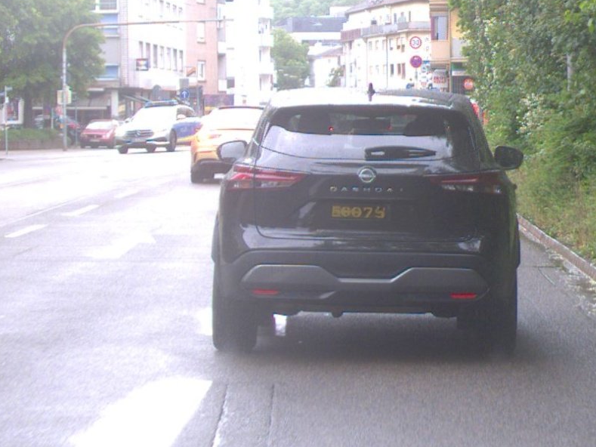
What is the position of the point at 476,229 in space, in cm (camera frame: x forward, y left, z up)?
(1443, -99, -3)

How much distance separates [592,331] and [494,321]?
9.28ft

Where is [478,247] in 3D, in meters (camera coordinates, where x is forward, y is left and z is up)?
(14.40, -1.00, -0.13)

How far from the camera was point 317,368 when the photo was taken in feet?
48.0

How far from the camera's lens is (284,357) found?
15.3 metres

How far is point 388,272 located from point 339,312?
352 mm

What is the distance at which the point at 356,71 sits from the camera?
14.5 metres

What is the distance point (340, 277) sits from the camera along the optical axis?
14398 mm

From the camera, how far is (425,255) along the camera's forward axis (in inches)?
567

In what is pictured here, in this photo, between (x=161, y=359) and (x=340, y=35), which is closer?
(x=340, y=35)

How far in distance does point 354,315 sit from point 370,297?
14 cm

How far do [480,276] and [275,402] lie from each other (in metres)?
1.51

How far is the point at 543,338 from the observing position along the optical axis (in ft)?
55.2

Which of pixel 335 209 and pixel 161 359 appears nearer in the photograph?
pixel 335 209

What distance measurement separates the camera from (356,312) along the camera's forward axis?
47.3 feet

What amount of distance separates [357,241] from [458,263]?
1.90 ft

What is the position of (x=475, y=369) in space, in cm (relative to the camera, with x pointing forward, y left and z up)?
(1457, -100, -82)

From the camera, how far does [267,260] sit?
14441mm

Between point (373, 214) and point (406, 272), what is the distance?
0.37 metres

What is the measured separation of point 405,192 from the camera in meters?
14.4
